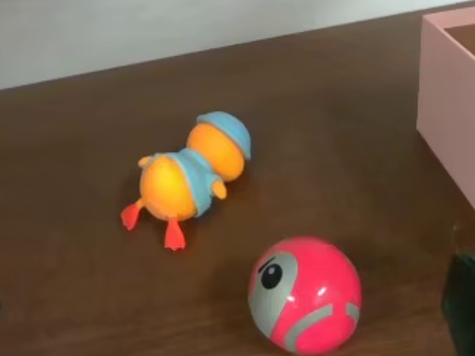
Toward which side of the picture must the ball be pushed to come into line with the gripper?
left

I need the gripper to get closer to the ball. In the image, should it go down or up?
down

